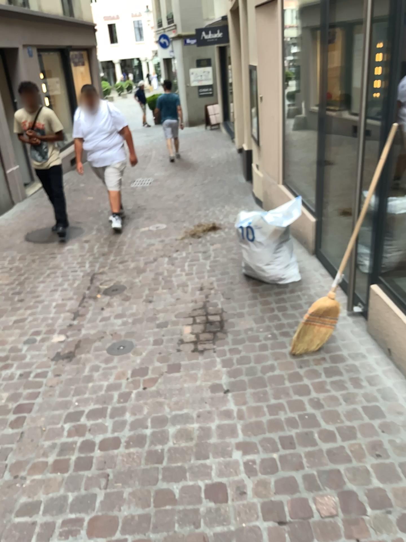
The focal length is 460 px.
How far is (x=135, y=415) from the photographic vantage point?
7.72 feet

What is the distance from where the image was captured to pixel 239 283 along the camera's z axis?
3646 mm

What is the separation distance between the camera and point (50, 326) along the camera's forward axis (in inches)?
133

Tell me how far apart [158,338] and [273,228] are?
1.15m

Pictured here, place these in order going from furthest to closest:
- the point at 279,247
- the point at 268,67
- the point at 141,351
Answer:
the point at 268,67
the point at 279,247
the point at 141,351

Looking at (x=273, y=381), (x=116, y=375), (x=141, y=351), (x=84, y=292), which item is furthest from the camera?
(x=84, y=292)

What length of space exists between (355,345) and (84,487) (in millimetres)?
1664

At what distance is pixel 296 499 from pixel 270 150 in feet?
12.2

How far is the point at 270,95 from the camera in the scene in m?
4.69

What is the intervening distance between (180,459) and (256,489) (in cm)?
37

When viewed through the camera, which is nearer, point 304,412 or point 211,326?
point 304,412

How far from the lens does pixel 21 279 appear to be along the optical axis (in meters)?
4.25

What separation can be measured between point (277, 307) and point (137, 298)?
3.71 feet

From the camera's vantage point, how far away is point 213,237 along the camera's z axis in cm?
477

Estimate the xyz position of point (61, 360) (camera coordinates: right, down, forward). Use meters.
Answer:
(-0.90, 0.61, 2.92)

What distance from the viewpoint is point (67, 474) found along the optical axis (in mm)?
2031

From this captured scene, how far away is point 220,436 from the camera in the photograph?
2.15 m

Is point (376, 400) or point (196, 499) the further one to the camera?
point (376, 400)

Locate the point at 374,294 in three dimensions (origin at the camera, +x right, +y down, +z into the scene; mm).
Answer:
(1037, 176, 2744)

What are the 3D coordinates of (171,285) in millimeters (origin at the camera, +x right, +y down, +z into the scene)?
(-256, 173, 3793)

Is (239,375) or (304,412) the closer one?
(304,412)

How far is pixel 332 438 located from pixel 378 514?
0.40 metres

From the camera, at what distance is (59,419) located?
93.8 inches
